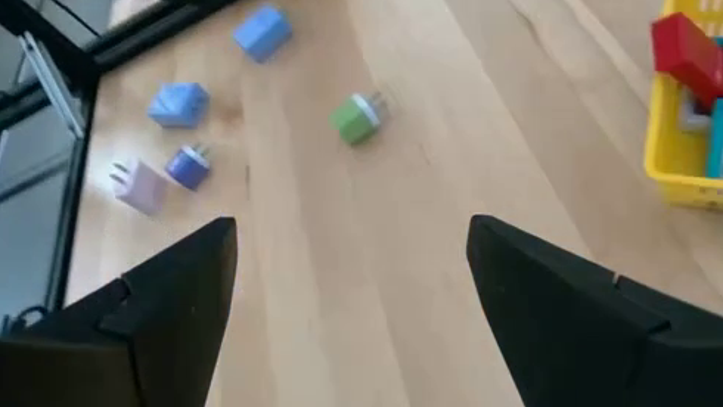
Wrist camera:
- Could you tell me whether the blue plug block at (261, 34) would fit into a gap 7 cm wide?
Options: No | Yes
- Yes
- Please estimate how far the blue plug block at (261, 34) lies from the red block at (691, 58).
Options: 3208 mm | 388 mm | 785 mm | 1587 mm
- 388 mm
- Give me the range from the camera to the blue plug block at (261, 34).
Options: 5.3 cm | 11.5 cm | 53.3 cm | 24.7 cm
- 53.3 cm
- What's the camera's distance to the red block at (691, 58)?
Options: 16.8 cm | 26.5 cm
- 26.5 cm
